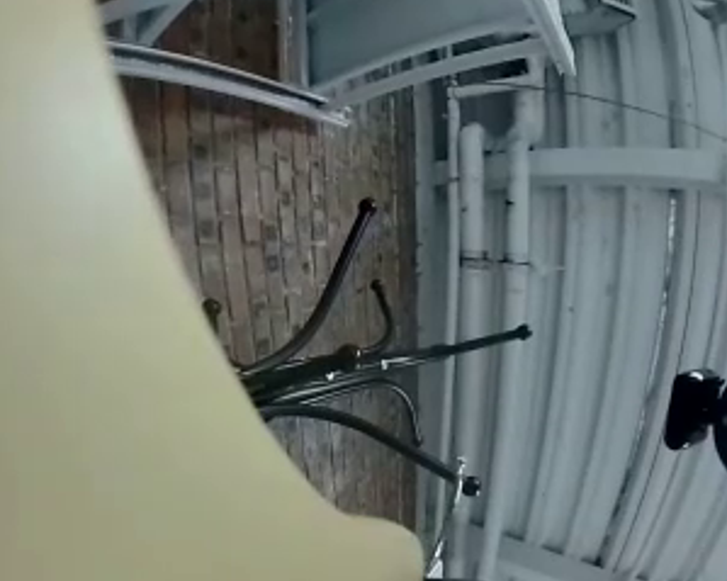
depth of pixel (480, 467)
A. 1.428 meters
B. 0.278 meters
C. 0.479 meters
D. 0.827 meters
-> A. 1.428 meters
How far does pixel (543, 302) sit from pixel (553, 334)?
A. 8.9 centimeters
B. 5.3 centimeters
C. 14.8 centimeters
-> C. 14.8 centimeters
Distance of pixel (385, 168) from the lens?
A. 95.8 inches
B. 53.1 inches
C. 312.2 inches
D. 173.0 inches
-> B. 53.1 inches
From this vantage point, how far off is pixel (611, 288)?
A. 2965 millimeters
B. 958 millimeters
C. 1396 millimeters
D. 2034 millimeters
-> C. 1396 millimeters
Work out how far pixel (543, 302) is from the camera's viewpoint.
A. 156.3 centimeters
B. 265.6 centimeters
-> A. 156.3 centimeters
